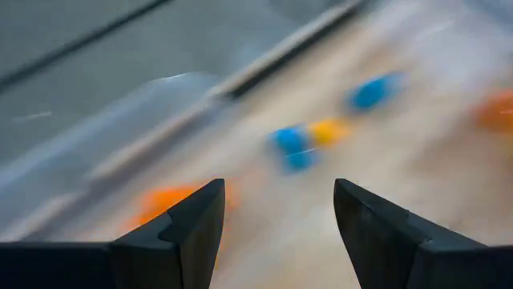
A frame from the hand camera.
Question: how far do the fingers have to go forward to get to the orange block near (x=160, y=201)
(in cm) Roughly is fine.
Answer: About 17 cm.

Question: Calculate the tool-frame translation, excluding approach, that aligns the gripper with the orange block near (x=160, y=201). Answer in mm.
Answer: Left by 128 mm and down by 113 mm.

